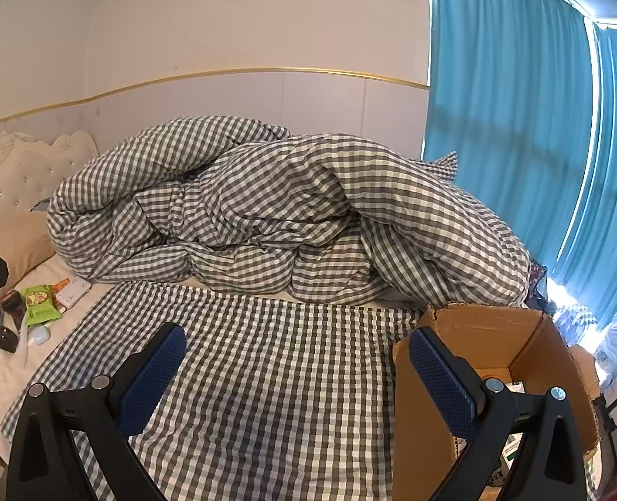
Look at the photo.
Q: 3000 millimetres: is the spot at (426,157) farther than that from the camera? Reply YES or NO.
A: NO
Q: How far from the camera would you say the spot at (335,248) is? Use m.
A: about 0.563 metres
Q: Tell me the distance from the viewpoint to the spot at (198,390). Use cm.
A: about 36.7 centimetres
